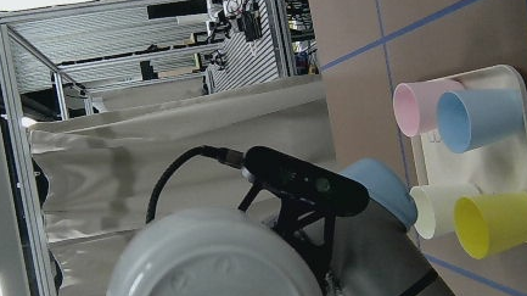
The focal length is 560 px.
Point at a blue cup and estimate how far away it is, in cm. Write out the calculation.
Pixel: (475, 118)
Edges: (478, 91), (481, 145)
Apparent size = √((481 − 478)² + (145 − 91)²) = 54 px
Real size ≈ 6.5 cm
Depth = focal length × real size / apparent size = 560 × 6.5 / 54 = 67.4 cm
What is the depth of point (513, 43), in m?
0.67
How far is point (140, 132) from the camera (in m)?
1.92
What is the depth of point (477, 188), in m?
0.80
